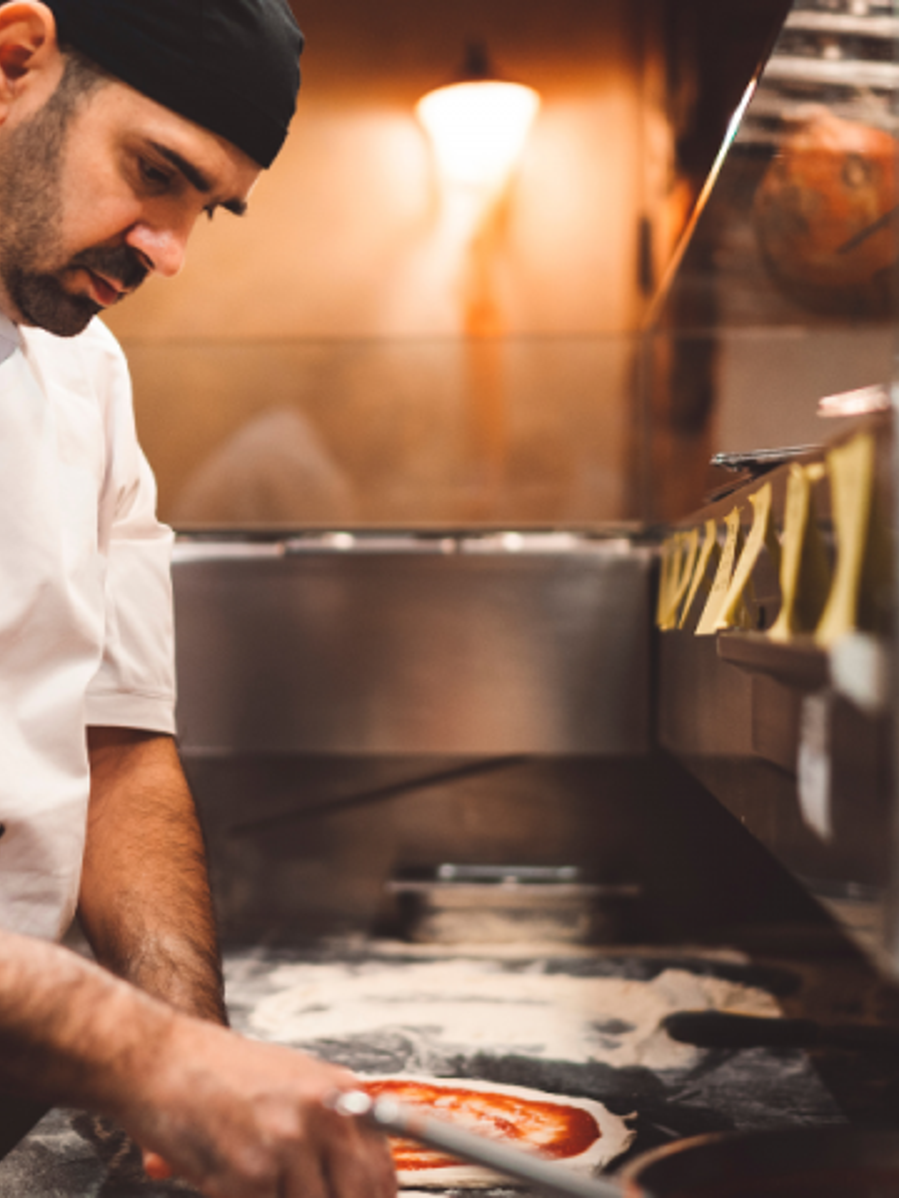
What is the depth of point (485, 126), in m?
2.682
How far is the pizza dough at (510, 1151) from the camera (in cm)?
132.9
